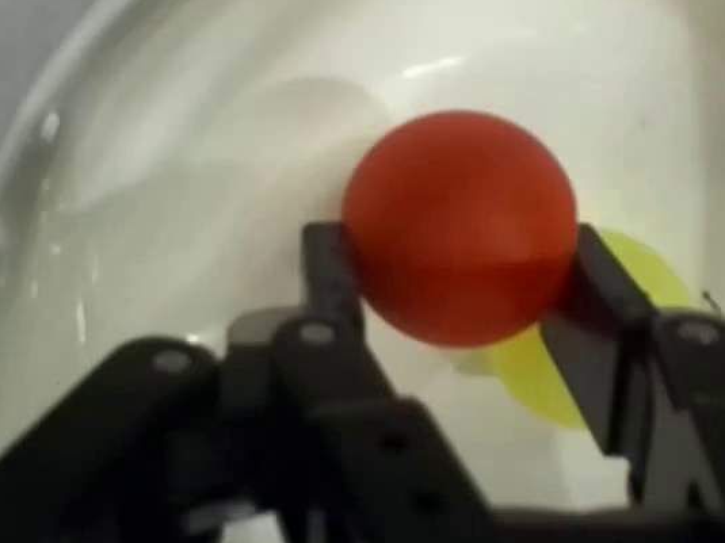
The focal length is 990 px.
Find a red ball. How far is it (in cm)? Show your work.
Pixel: (456, 213)
Edges: (434, 115), (491, 343)
Apparent size = sqrt((491 - 434)^2 + (343 - 115)^2) = 235 px
True size ≈ 3.7 cm
Depth = focal length * true size / apparent size = 990 * 3.7 / 235 = 15.6 cm
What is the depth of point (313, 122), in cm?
19.5
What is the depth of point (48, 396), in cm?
16.6
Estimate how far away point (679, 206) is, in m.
0.205
